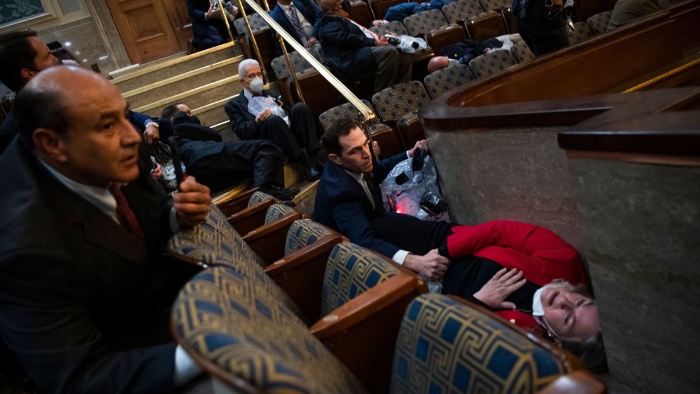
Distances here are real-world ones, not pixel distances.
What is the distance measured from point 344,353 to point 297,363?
0.23m

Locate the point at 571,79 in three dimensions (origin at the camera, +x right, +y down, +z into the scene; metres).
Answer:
(0.82, -0.44, 1.72)

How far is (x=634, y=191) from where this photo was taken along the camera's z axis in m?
0.68

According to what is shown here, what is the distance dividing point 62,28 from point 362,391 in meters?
4.45

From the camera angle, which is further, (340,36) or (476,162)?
(340,36)

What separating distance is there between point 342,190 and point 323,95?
1548mm

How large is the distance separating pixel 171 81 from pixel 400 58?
147 centimetres

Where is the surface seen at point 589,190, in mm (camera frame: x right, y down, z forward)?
(391, -11, 754)

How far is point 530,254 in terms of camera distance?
109 cm

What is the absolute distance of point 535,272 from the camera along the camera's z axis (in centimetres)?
104

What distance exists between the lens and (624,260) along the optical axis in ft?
2.47

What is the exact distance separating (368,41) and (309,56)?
87 cm

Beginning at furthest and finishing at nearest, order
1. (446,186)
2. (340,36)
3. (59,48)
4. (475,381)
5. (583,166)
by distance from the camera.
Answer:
(59,48)
(340,36)
(446,186)
(583,166)
(475,381)

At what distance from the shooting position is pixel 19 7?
3.85 metres

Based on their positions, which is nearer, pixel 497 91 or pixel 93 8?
pixel 497 91

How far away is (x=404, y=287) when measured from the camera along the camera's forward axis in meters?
0.69

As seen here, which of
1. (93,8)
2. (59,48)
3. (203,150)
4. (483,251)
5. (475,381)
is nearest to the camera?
(475,381)

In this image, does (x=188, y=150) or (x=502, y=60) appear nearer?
(x=188, y=150)

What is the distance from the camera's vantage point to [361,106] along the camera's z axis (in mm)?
1689

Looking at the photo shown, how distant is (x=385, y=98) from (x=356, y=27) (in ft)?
1.89

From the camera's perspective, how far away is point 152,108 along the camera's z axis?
2838 millimetres

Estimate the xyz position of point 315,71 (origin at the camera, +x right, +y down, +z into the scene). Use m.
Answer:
(-0.21, -0.75, 2.77)

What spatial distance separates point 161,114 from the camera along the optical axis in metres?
2.67
